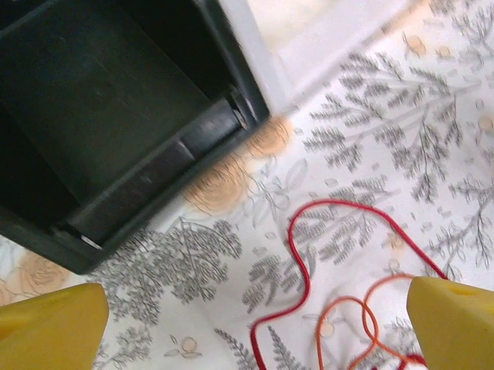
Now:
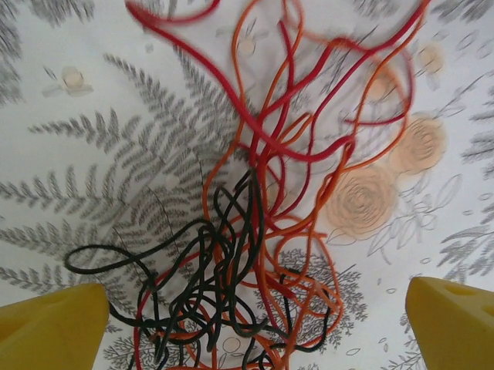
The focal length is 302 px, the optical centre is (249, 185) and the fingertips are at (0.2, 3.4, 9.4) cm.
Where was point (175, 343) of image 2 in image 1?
out of view
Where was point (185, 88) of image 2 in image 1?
[274, 360]
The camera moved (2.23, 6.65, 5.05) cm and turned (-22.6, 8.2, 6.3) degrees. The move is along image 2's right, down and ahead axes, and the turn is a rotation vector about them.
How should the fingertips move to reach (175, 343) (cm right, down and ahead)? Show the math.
In image 1: out of view, so can't triangulate
Depth ≈ 13.4 cm
Right of the camera = (x − centre x) × depth / focal length = (175 − 249) × 13.4 / 302 = -3.3 cm
Down from the camera = (y − centre y) × depth / focal length = (343 − 185) × 13.4 / 302 = 7.0 cm
Offset = (right, down, depth) − fingertips = (-3.3, 7.0, 13.4) − (0.2, 3.4, 9.4) = (-3.5, 3.6, 4.0) cm
Is that point where the fingertips would close? no
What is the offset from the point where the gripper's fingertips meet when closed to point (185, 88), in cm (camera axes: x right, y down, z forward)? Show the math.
In image 1: (274, 360)
Lens distortion: small
Corrected for the turn = (274, 360) rotated by (22.6, -8.2, -6.3) degrees = (240, 223)
Shift in y = 223 − 88 = 135 px
Pixels from centre = 223 − 185 = 38 px
Depth = (focal length × move down − pixels from centre × move ahead) / shift = (302 × 6.65 − 38 × 5.05) / 135 = (2008.3 − 191.9) / 135 = 1816.4 / 135 = 13.5 cm
Right of the camera = (x − centre x) × depth / focal length = (185 − 249) × 13.5 / 302 = -2.9 cm
Down from the camera = (y − centre y) × depth / focal length = (88 − 185) × 13.5 / 302 = -4.3 cm
Offset = (right, down, depth) − fingertips = (-2.9, -4.3, 13.5) − (0.2, 3.4, 9.4) = (-3.1, -7.7, 4.1) cm
Is that point where the fingertips would close? no
